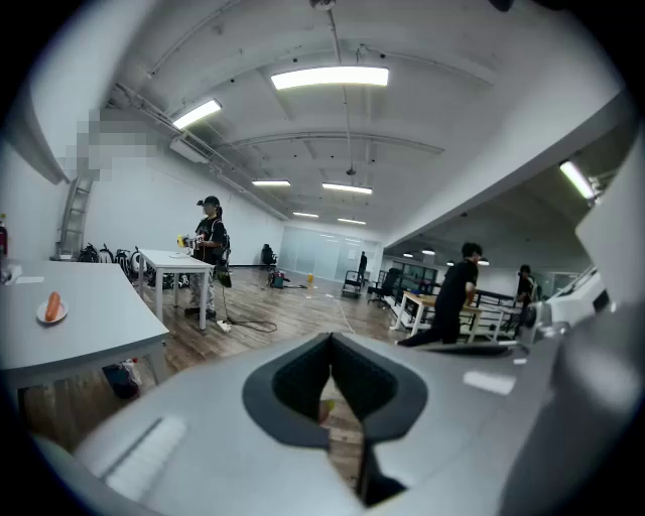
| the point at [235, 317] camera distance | 180.3 cm |
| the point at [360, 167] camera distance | 361.5 cm |
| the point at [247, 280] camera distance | 372.4 cm |
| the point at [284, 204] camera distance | 611.5 cm |
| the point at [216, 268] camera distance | 172.6 cm |
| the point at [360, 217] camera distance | 580.6 cm |
